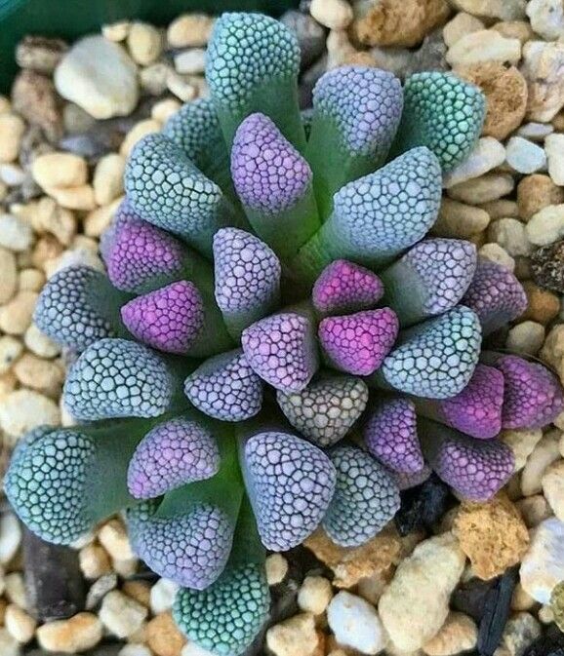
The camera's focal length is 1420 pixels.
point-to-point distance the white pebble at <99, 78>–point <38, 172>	1.4 cm.
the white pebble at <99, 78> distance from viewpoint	18.2 cm.
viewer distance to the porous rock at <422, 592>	15.7 cm.
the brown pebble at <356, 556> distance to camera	15.8 cm.
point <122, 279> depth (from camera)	14.9 cm.
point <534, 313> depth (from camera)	16.1 cm.
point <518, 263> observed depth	16.3 cm.
